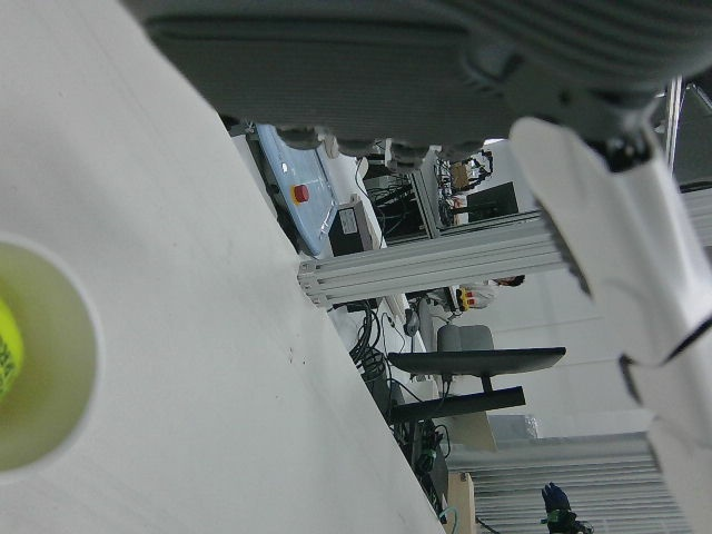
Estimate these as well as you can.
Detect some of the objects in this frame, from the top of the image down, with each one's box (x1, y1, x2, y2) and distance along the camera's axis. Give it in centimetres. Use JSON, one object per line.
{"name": "red emergency stop button", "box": [291, 185, 309, 204], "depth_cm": 87.7}
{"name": "white cup", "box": [0, 234, 102, 483], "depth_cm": 23.6}
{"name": "yellow tennis ball", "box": [0, 298, 24, 399], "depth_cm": 24.1}
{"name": "computer monitor", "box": [388, 347, 566, 377], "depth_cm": 105.7}

